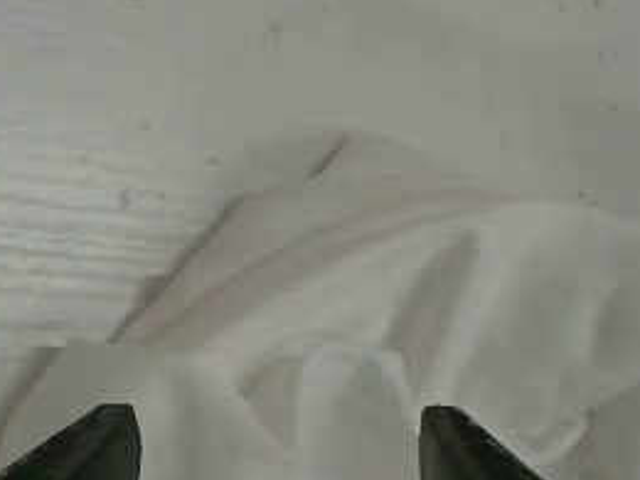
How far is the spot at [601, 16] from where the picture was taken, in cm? 36.8 centimeters
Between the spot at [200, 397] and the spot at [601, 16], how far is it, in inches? 9.5 inches
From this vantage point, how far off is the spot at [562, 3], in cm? 35.2 centimeters
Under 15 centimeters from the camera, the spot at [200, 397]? nope
